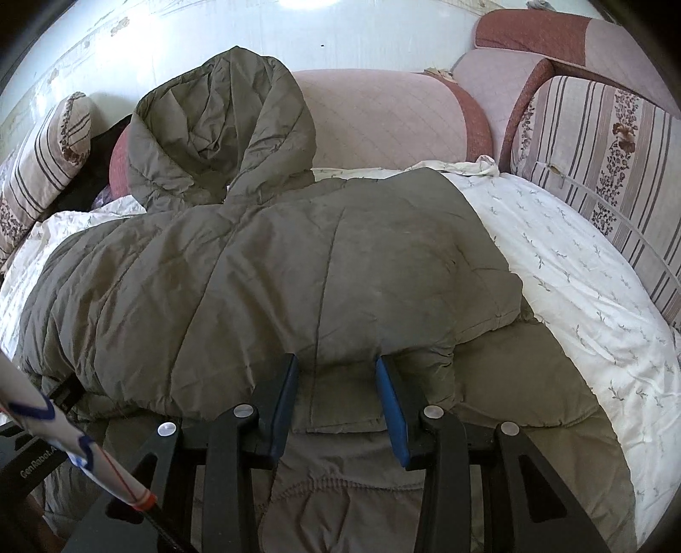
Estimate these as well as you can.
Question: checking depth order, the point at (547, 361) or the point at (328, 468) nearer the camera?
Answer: The point at (328, 468)

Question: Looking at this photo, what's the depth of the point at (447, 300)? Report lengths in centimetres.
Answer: 12.8 cm

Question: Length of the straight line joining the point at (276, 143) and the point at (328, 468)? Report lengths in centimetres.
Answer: 34.9 cm

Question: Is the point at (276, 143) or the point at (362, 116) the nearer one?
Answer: The point at (276, 143)

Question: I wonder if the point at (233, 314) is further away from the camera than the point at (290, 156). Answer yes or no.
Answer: No

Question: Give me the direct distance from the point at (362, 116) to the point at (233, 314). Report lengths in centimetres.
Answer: 41.1 cm

